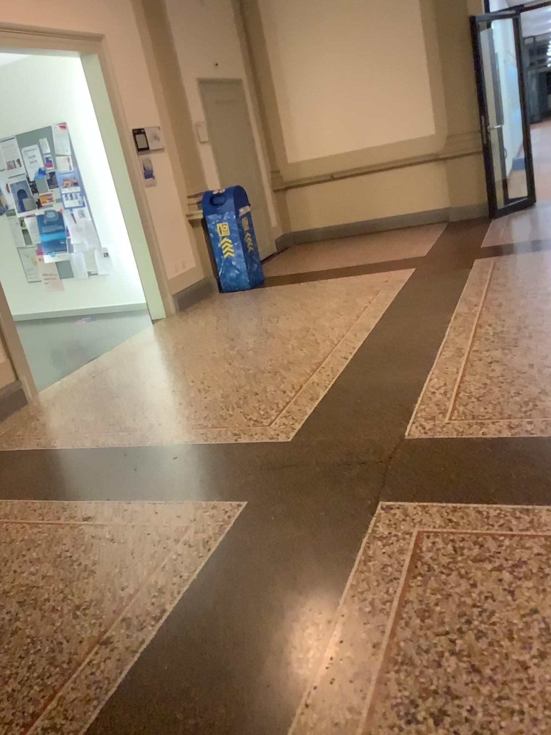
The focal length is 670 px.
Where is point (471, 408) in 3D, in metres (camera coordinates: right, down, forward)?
(0.94, 0.20, 3.20)

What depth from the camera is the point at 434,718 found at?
1.64m

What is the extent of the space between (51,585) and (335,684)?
1.24 m

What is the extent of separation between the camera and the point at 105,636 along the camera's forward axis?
2.19 meters

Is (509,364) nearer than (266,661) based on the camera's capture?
No

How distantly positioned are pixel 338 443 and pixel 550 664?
1.55 meters

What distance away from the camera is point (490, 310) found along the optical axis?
461cm

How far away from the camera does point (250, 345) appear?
16.3 ft

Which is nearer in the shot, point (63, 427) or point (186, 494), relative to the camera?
point (186, 494)

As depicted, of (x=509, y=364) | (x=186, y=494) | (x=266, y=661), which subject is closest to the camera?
(x=266, y=661)

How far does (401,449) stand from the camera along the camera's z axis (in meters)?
2.97

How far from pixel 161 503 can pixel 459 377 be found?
1.71 meters

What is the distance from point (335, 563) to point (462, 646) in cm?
56

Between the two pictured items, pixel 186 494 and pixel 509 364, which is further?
pixel 509 364

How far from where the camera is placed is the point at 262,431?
3.51 m

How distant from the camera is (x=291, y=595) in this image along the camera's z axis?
7.16 ft

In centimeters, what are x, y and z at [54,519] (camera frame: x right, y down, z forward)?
(-100, 69, 304)

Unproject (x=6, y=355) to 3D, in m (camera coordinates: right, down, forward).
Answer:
(-1.90, -0.09, 4.74)

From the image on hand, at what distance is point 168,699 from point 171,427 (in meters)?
2.06

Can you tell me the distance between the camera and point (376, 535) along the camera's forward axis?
2.38m

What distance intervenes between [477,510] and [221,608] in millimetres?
963

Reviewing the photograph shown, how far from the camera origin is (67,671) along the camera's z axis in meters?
2.08

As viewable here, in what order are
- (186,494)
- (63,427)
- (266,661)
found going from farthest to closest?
(63,427) → (186,494) → (266,661)
